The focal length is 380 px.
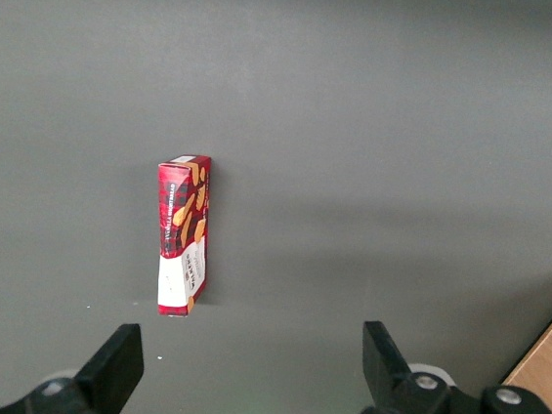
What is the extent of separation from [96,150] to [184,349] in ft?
1.102

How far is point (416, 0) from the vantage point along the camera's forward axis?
47.1cm

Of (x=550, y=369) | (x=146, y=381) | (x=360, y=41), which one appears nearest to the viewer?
(x=360, y=41)

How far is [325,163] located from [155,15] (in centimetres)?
29.3

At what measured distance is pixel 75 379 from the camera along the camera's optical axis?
10.5cm

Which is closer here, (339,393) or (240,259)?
(240,259)

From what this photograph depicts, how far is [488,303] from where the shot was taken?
590 millimetres

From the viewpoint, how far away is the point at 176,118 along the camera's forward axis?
20.21 inches

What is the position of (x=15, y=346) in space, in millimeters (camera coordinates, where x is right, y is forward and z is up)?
(-423, 615, -226)

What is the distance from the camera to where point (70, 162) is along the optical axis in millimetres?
530

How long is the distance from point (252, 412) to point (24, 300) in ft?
1.358

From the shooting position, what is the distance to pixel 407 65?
49.3 centimetres

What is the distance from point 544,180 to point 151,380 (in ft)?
2.301

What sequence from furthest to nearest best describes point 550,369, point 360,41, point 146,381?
point 146,381
point 550,369
point 360,41

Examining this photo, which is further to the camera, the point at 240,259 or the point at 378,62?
the point at 240,259

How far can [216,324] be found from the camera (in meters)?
0.601

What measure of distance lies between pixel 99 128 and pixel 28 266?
0.801 ft

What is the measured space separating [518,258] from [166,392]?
60.3 centimetres

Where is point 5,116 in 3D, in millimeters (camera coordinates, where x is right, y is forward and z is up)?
(-369, 514, 123)

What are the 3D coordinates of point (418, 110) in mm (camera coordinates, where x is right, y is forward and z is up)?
(193, 509, 130)

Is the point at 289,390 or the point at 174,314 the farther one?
the point at 289,390

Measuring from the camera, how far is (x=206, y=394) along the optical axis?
642 millimetres

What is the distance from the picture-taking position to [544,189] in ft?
1.766
